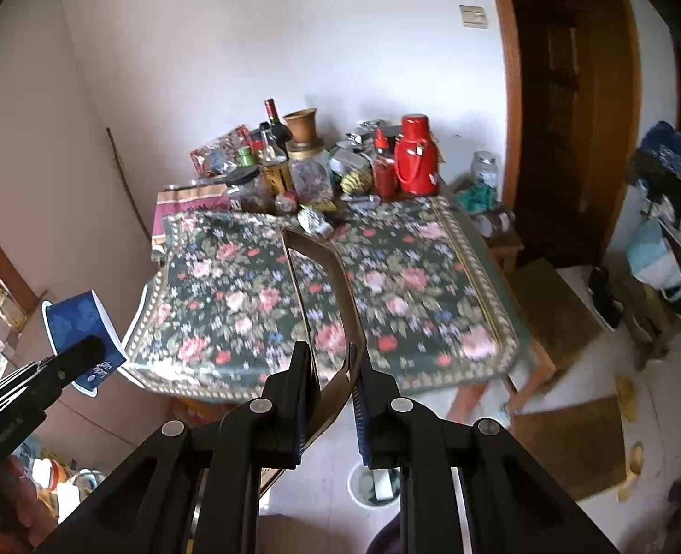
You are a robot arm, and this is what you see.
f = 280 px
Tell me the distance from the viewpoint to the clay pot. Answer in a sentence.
The camera sees the clay pot at a depth of 23.2 in.

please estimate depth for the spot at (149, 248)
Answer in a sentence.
The spot at (149, 248) has a depth from the camera of 42.4 in.

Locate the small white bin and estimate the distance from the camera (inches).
(371, 486), 29.7 in

